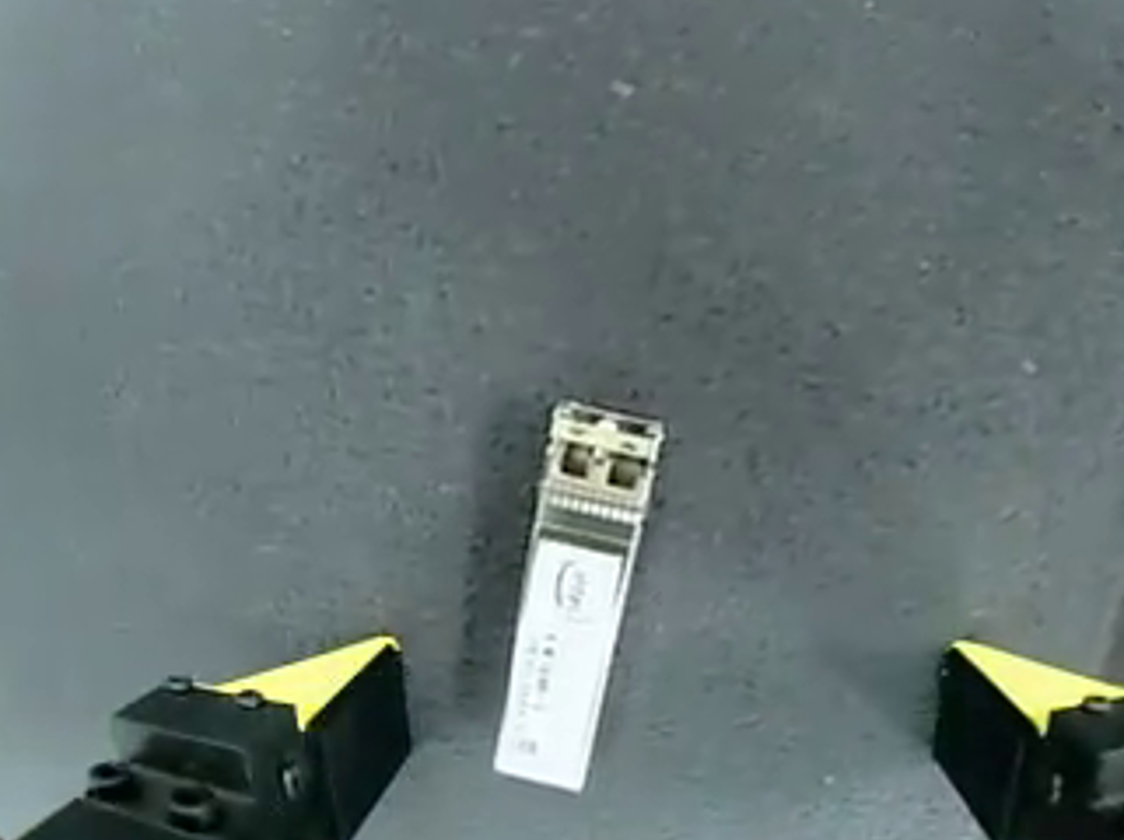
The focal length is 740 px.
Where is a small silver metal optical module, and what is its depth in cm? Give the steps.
Pixel: (576, 642)
Edges: (523, 588), (623, 607)
Apparent size = √((623 - 523)² + (607 - 588)²) = 102 px
Physical size ≈ 1.3 cm
Depth = focal length × physical size / apparent size = 740 × 1.3 / 102 = 9.4 cm
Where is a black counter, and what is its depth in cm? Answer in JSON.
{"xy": [635, 57], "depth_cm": 9.9}
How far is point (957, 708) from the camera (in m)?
0.096
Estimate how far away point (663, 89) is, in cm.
9.9
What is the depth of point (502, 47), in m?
0.099
